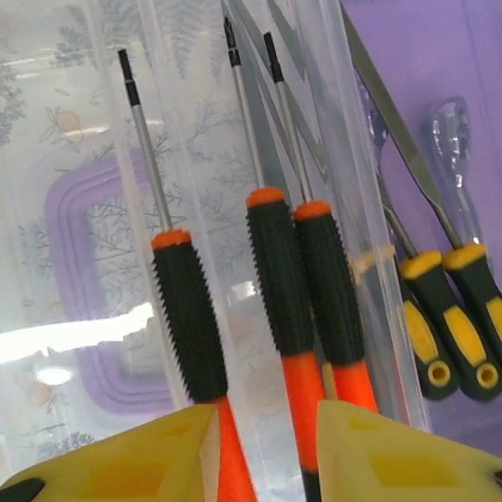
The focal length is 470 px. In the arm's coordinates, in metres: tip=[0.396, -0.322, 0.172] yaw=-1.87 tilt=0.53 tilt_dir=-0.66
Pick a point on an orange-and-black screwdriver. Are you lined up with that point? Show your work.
Orange-and-black screwdriver: at (183, 289)
Spot straight below the gripper: (209, 335)
Gap right in the image: about -0.016 m
Gap up in the image: about 0.026 m
Image right, in the arm's axes = (cos(yaw), sin(yaw)) = (cos(-1.87), sin(-1.87)) = (-0.295, -0.956)
Image up, in the arm's axes = (-sin(yaw), cos(yaw)) = (0.956, -0.295)
Move = gap right * image right + gap up * image up = -0.016 * (-0.295, -0.956) + 0.026 * (0.956, -0.295) = (0.030, 0.008) m
Goal = tip + move = (0.396, -0.322) + (0.030, 0.008) = (0.426, -0.314) m
Distance to move = sqrt(0.030^2 + 0.008^2) = 0.031 m
Lined up (within 0.02 m)? 0.031 >= 0.02, so no
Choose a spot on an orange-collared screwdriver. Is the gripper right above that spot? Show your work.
Orange-collared screwdriver: at (324, 259)
Spot straight below the gripper: (209, 335)
Gap right in the image: about 0.022 m
Gap up in the image: about 0.034 m
Image right, in the arm's axes = (cos(yaw), sin(yaw)) = (cos(-1.87), sin(-1.87)) = (-0.295, -0.956)
Image up, in the arm's axes = (-sin(yaw), cos(yaw)) = (0.956, -0.295)
Move = gap right * image right + gap up * image up = 0.022 * (-0.295, -0.956) + 0.034 * (0.956, -0.295) = (0.026, -0.031) m
Goal = tip + move = (0.396, -0.322) + (0.026, -0.031) = (0.422, -0.353) m
Distance to move = sqrt(0.026^2 + (-0.031)^2) = 0.040 m
Lined up (within 0.02 m)? 0.040 >= 0.02, so no
